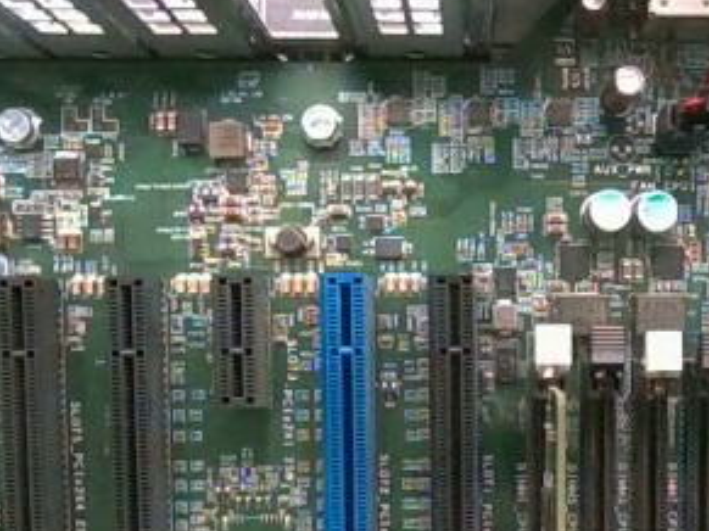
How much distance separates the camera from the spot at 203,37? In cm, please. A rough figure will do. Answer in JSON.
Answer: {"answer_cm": 19}
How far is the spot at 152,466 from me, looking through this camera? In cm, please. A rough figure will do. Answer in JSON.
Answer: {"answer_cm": 19}
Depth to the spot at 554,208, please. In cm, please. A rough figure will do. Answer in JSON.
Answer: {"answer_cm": 19}
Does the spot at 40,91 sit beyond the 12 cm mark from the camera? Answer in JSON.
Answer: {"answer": true}
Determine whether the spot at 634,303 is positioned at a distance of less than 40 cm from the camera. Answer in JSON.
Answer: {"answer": true}
